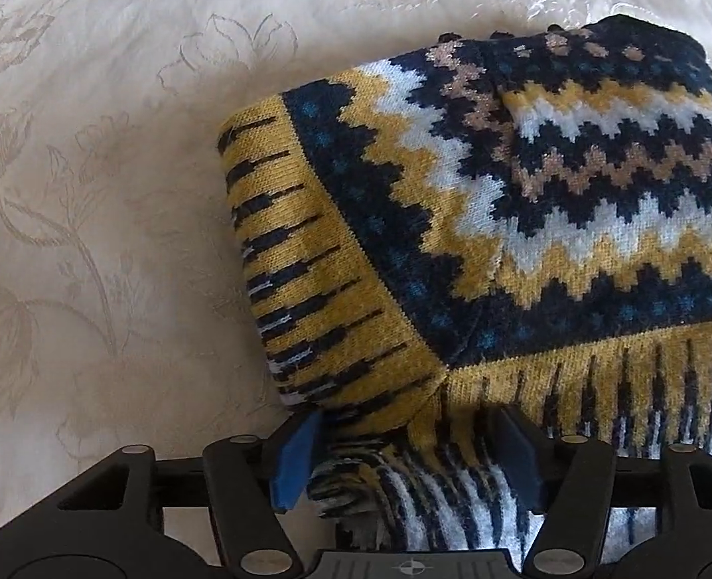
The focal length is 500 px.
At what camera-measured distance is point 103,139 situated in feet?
0.62

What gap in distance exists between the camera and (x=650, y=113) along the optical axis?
163 mm

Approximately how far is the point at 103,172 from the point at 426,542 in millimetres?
187

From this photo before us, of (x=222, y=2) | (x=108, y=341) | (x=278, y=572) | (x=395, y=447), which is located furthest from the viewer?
(x=222, y=2)

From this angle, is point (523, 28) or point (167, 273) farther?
point (523, 28)

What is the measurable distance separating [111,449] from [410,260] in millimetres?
123

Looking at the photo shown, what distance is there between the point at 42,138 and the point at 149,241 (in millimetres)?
85

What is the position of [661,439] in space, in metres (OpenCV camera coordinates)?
(0.102, 0.051, 0.138)

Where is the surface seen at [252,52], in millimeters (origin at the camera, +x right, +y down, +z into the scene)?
(-51, -111, 210)

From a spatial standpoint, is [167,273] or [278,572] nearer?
[278,572]

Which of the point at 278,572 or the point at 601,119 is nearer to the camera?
the point at 278,572

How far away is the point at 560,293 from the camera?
0.480ft

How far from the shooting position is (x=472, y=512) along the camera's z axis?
138mm

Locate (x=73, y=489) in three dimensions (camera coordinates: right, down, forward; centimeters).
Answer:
(-5.5, 3.7, 7.8)

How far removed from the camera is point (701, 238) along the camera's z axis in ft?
0.48

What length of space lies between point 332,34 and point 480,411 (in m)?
0.18

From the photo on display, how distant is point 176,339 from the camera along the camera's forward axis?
0.553 ft

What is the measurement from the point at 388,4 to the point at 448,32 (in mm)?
36

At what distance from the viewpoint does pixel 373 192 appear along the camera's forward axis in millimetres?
155

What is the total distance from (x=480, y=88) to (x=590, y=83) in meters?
0.05

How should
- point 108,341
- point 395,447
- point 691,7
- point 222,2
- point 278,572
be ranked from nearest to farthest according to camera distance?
point 278,572, point 395,447, point 108,341, point 222,2, point 691,7

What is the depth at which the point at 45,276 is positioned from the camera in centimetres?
17.0

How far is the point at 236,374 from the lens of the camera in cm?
16.7
